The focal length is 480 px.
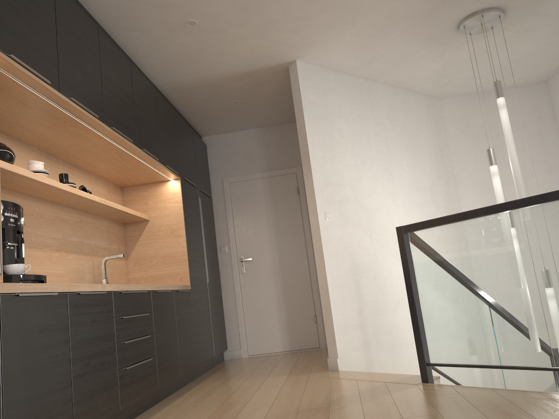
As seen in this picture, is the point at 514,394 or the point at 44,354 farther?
the point at 514,394

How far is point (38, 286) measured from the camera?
222 centimetres

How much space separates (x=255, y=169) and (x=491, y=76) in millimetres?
2848

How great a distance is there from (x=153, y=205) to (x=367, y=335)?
2.33 metres

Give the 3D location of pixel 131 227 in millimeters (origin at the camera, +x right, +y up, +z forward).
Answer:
(-1425, -176, 4671)

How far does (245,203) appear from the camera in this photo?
19.2ft

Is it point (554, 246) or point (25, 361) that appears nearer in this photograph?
point (25, 361)

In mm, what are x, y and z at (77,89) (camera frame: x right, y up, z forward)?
(-1198, 713, 2867)

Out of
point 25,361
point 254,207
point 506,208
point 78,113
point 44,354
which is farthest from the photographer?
point 254,207

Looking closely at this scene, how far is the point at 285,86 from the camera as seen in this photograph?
192 inches

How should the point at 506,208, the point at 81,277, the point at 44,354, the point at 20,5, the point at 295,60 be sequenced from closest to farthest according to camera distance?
the point at 44,354, the point at 20,5, the point at 506,208, the point at 81,277, the point at 295,60

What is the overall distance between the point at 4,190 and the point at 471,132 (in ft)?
15.8

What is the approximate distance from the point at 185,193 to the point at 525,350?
3272mm

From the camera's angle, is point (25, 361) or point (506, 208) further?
point (506, 208)

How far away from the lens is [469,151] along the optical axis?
5625 mm

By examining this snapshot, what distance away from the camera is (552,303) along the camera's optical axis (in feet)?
8.16

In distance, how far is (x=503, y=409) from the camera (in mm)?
2275

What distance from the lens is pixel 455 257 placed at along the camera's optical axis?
2.92 metres

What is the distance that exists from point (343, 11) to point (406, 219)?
2147 mm

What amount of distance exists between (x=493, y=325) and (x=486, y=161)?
3319 mm

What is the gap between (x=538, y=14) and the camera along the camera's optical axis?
4.09 m

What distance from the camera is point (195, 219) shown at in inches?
197

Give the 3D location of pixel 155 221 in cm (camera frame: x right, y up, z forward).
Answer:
(-119, -12, 465)
